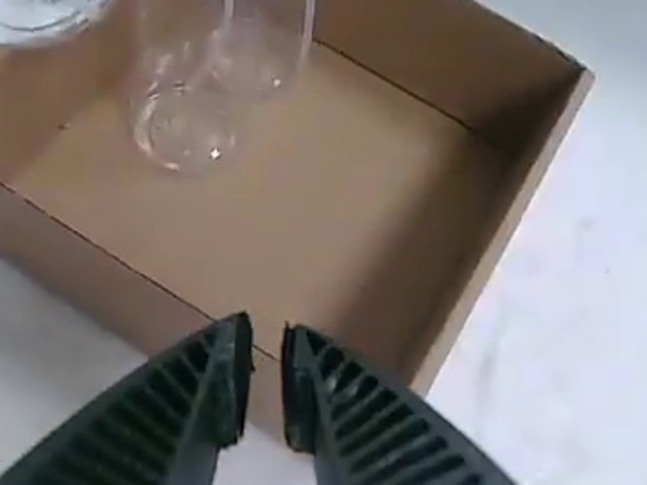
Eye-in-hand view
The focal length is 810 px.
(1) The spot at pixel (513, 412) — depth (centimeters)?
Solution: 27.7 cm
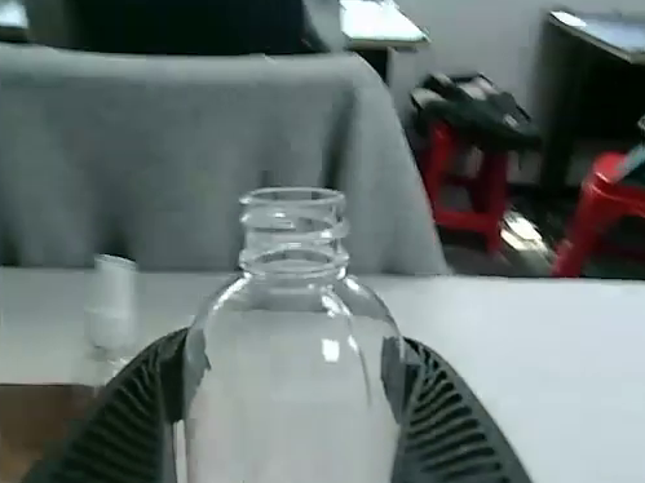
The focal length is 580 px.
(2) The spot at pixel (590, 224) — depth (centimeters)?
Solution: 160.8 cm
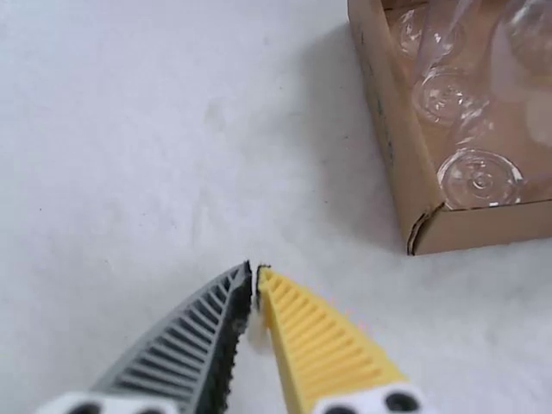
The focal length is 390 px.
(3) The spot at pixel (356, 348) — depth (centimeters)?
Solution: 9.5 cm
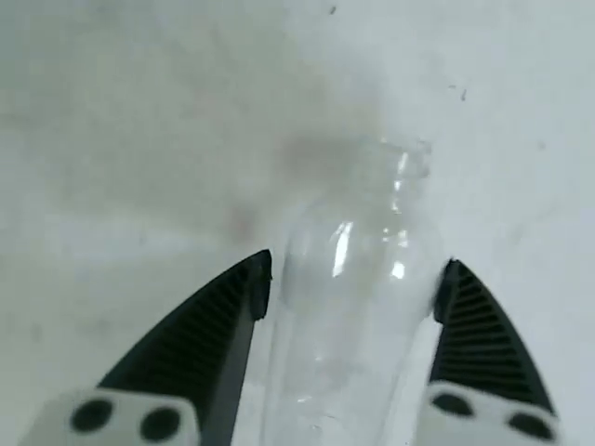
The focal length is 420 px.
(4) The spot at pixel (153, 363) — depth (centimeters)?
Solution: 9.0 cm
